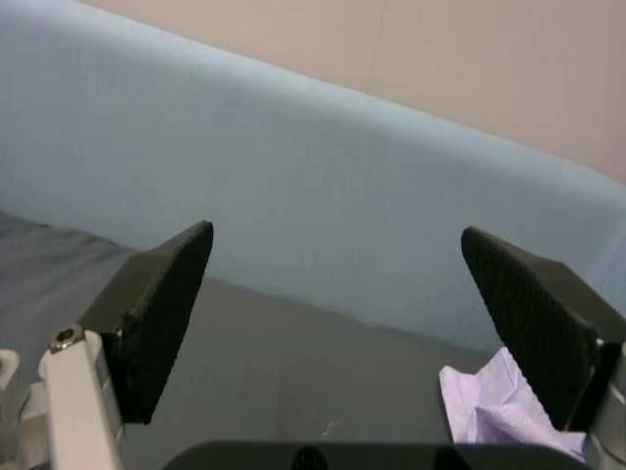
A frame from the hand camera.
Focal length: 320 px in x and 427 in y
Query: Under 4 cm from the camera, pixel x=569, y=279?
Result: No.
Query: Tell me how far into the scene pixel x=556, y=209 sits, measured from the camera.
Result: 68.6 cm.
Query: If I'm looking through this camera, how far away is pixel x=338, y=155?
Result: 67.2 cm.
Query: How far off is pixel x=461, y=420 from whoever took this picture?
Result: 54.0 cm.
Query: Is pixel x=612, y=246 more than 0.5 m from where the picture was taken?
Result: Yes.
